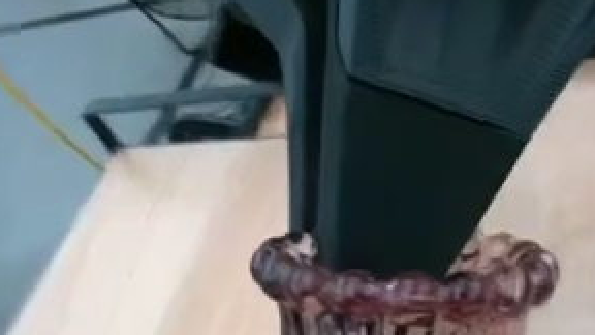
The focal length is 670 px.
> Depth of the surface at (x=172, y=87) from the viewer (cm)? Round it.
About 245cm from the camera.
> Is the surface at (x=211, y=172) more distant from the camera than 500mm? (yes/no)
no
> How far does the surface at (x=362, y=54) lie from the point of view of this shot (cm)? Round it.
I'd estimate 9cm.
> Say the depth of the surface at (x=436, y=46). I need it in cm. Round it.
9cm or so.
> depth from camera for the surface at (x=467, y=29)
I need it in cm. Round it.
The camera is 9cm from the surface at (x=467, y=29).
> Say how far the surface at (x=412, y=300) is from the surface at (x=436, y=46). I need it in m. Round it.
Close to 0.03m.
